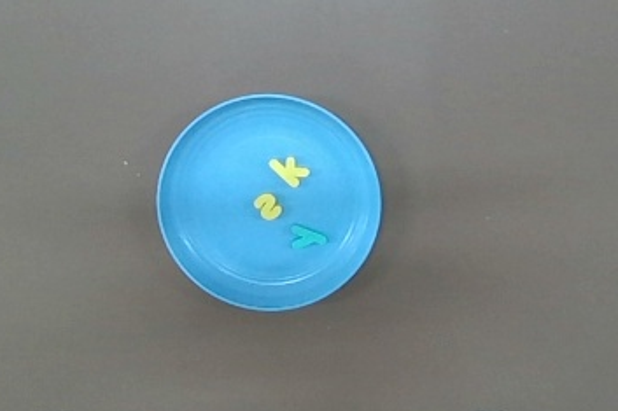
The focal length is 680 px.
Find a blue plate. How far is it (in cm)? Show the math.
Position in the image: (210, 271)
Endpoints: (156, 202), (382, 202)
Size in the image = 382 - 156 = 226 px
Real size ~ 20.0 cm
Depth = focal length * real size / size in the image = 680 * 20.0 / 226 = 60.2 cm
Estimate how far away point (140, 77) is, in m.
0.604
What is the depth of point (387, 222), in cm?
62.9
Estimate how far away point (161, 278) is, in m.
0.640
